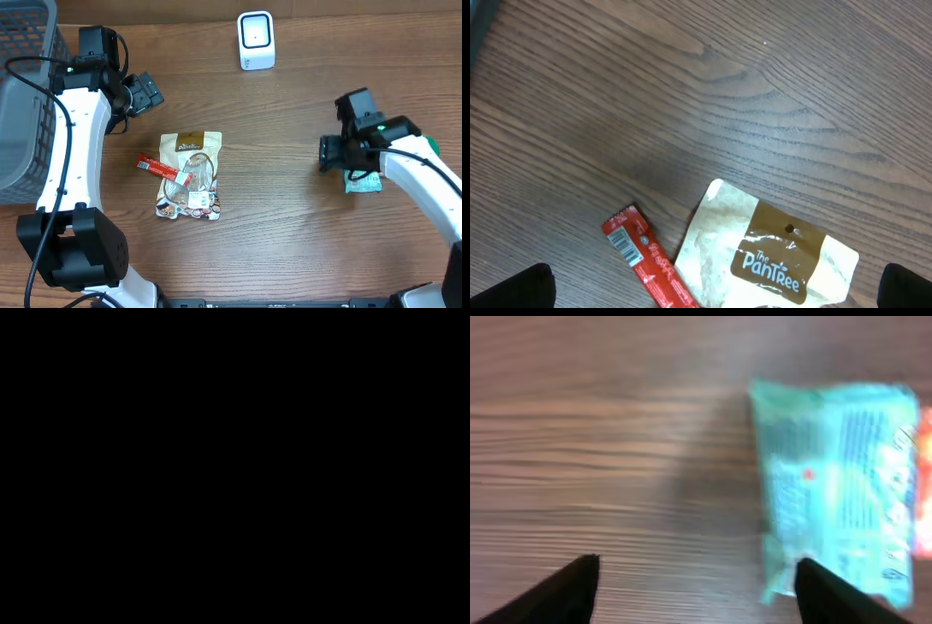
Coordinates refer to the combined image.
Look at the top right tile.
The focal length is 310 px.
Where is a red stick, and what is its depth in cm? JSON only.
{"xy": [659, 276], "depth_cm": 25.0}
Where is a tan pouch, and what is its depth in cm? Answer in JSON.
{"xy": [776, 271], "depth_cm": 25.6}
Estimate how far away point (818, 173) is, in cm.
27.2
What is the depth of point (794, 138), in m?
0.265
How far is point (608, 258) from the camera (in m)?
0.262
